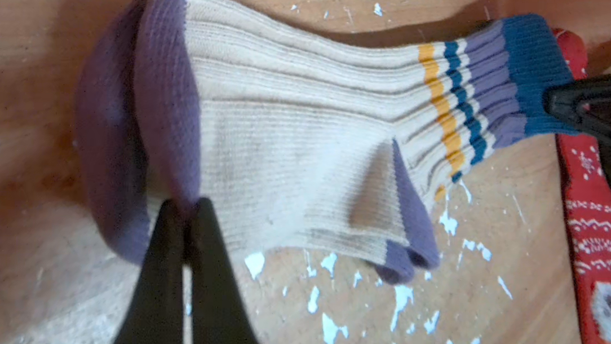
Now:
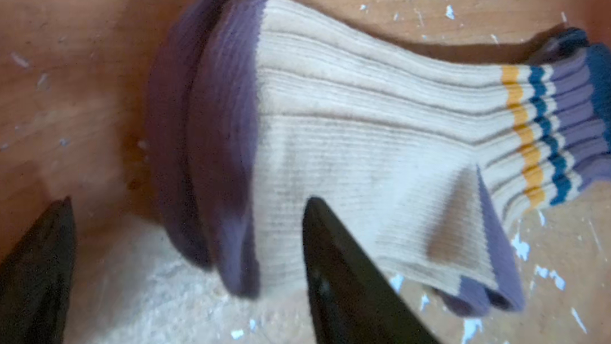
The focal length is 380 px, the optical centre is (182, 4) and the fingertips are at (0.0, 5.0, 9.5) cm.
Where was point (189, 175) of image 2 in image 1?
[120, 163]
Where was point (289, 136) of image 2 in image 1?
[219, 120]
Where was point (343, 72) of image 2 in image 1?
[268, 59]
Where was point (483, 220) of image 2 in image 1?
[397, 186]
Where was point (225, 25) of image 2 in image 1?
[150, 13]
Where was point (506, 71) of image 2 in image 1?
[422, 49]
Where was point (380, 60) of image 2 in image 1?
[301, 47]
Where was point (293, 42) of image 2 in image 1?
[218, 30]
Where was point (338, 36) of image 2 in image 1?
[261, 26]
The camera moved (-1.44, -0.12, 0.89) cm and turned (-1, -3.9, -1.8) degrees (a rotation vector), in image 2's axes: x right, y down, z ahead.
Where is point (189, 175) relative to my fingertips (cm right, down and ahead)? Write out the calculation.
Same point in image 1: (120, 163)
Lens distortion: small
Without the rotation = (120, 163) rotated by (1, 3.9, 1.8) degrees = (142, 152)
Shift in x = 142 - 189 = -47 px
Pixels from centre = 142 - 182 = -40 px
Depth = (focal length * move right - pixels from centre * move ahead) / shift = (380 * (-1.44) - (-40) * 0.89) / (-47) = (-547.2 - (-35.6)) / (-47) = -511.6 / (-47) = 10.9 cm
Right of the camera ≈ 0.2 cm
Down from the camera ≈ 4.6 cm
Offset = (right, down, depth) - fingertips = (0.2, 4.6, 10.9) - (0.0, 5.0, 9.5) = (0.2, -0.4, 1.4) cm
If I closed now, would that point be between the fingertips? maybe
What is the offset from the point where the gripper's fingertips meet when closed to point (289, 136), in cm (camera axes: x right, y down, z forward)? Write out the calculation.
Same point in image 1: (219, 120)
Lens distortion: small
Without the rotation = (219, 120) rotated by (1, 3.9, 1.8) degrees = (241, 115)
Shift in x = 241 - 289 = -48 px
Pixels from centre = 241 - 182 = 59 px
Depth = (focal length * move right - pixels from centre * move ahead) / shift = (380 * (-1.44) - 59 * 0.89) / (-48) = (-547.2 - 52.51) / (-48) = -599.71 / (-48) = 12.5 cm
Right of the camera ≈ 3.5 cm
Down from the camera ≈ 4.1 cm
Offset = (right, down, depth) - fingertips = (3.5, 4.1, 12.5) - (0.0, 5.0, 9.5) = (3.5, -0.9, 3.0) cm
If I closed now, would that point be between the fingertips? no
